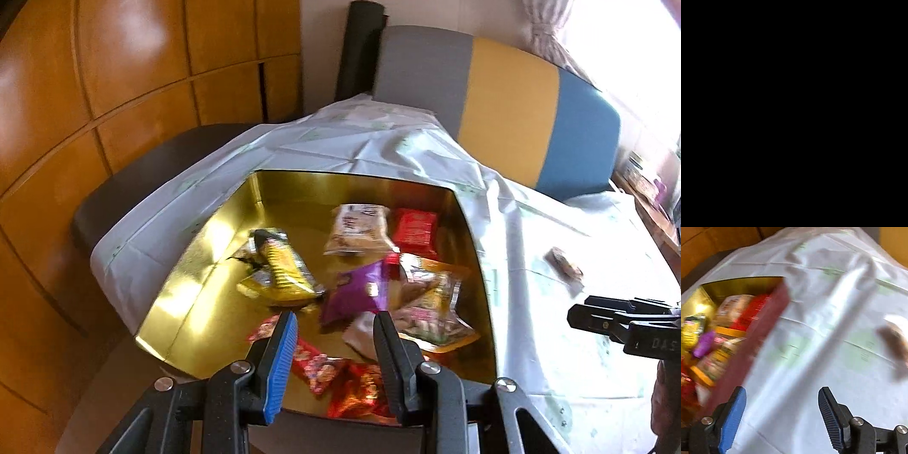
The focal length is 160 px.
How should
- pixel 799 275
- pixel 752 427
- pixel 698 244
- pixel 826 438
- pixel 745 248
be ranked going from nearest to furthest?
pixel 826 438 → pixel 752 427 → pixel 799 275 → pixel 745 248 → pixel 698 244

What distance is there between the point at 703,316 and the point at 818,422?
1.097 ft

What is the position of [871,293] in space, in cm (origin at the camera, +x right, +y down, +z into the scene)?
(14.3, -8.7, 26.3)

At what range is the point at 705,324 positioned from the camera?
0.326m

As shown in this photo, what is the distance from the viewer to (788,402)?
0.620ft

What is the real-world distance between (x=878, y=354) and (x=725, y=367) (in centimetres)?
19.6

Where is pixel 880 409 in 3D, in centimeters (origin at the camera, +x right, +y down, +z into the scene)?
(10.3, 7.9, 15.6)

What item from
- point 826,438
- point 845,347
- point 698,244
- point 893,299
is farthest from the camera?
point 698,244

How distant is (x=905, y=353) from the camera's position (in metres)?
0.177

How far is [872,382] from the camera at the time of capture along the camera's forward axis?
17.8cm

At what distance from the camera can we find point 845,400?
0.172 m

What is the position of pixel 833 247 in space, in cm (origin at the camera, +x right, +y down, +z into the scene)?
(11.9, -27.1, 40.0)

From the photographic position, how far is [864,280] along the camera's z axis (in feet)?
0.942

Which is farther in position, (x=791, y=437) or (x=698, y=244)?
(x=698, y=244)

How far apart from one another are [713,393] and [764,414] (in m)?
0.071

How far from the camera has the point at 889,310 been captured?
0.233 metres

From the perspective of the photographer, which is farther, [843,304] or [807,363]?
[843,304]

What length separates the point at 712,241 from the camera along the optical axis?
779mm

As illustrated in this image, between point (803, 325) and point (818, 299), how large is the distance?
6.4 cm

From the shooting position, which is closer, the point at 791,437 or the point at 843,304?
the point at 791,437

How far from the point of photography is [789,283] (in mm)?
332

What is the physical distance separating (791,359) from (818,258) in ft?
0.959

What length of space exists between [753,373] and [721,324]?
0.433ft
